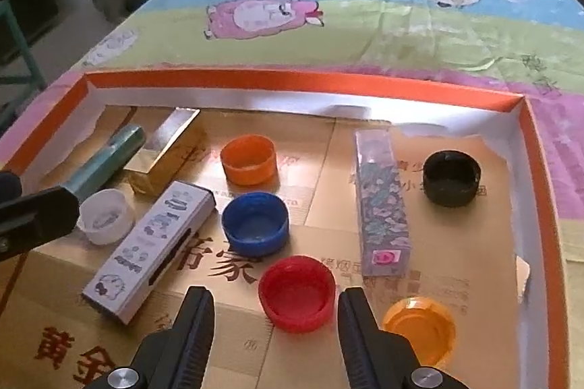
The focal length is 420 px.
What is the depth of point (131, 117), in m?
0.282
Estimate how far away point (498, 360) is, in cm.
14.1
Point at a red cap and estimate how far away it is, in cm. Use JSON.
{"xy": [295, 292], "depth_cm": 16.7}
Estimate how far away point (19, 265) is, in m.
0.199
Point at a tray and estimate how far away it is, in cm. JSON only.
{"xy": [537, 161], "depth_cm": 17.4}
